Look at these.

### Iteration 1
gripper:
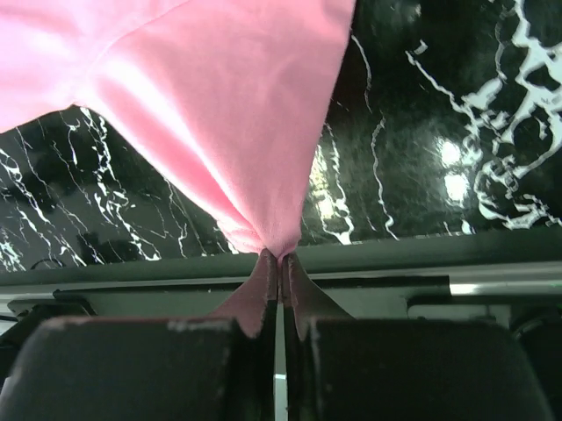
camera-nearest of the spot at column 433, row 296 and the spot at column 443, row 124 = The spot at column 443, row 124.
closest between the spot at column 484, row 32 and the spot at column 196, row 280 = The spot at column 484, row 32.

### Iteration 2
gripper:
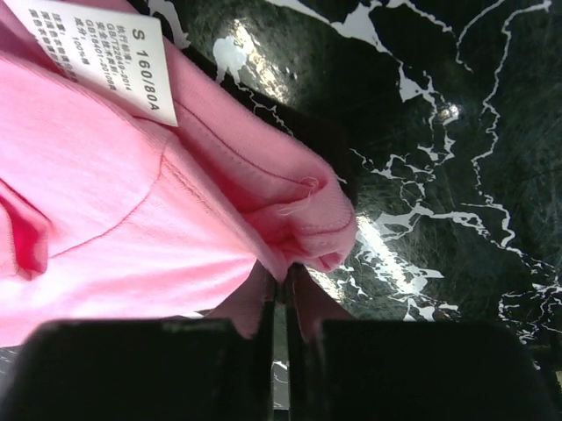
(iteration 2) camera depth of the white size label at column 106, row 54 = 88 mm.
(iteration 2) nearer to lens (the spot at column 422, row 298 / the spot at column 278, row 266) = The spot at column 278, row 266.
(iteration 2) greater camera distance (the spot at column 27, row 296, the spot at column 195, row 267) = The spot at column 27, row 296.
